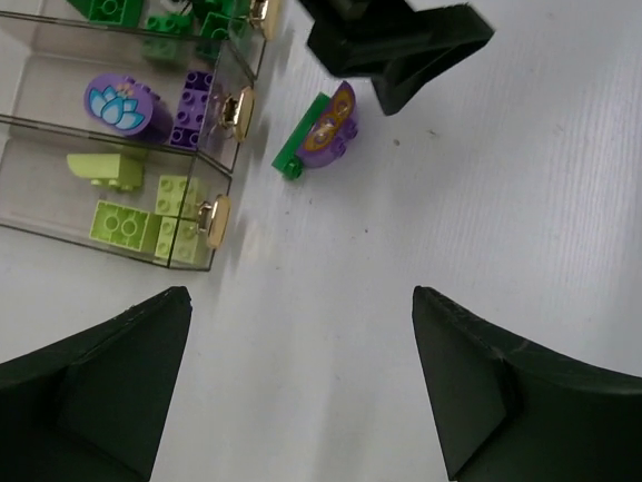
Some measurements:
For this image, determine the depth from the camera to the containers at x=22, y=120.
Roughly 32 cm

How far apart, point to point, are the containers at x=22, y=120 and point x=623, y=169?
Roughly 44 cm

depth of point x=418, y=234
Roughly 32 cm

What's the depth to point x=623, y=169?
Roughly 30 cm

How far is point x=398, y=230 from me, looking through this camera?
Roughly 33 cm

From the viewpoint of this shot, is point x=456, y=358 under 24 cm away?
Yes

